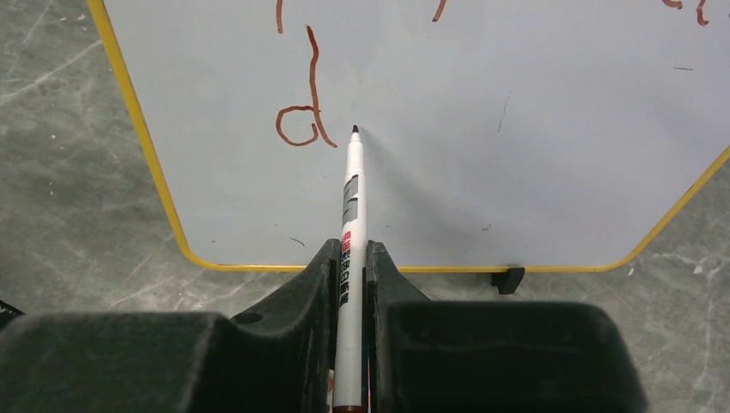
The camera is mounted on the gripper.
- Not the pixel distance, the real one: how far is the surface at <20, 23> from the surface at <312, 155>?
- About 11.3 inches.
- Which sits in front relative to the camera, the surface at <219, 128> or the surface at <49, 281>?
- The surface at <219, 128>.
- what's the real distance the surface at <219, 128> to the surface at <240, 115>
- About 0.6 inches.
